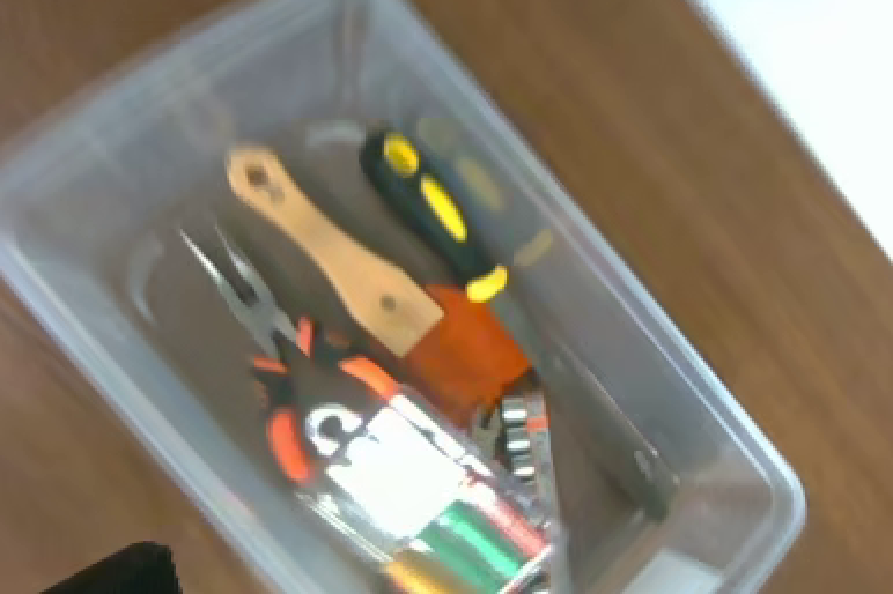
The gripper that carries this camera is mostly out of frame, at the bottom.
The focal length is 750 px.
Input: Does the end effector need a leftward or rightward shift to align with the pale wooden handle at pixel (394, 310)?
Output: Left, I think.
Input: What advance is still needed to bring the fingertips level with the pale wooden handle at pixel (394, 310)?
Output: 27.4cm along the approach axis.
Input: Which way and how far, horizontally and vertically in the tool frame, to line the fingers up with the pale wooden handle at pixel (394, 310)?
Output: Move the gripper 7.8cm left and 8.8cm down.
